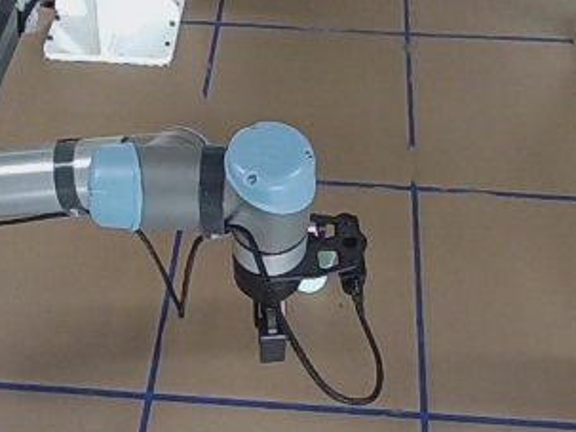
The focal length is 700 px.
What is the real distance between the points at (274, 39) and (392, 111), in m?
0.300
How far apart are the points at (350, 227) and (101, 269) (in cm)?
56.3
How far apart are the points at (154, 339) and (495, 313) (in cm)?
53.0
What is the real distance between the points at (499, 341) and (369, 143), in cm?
42.7
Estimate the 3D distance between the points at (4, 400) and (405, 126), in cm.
82.4
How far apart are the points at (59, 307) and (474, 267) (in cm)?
66.8
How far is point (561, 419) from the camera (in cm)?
100.5
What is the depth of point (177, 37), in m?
1.449
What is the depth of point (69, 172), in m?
0.712
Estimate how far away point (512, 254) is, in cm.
116.1
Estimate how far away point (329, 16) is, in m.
1.501
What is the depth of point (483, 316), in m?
1.096
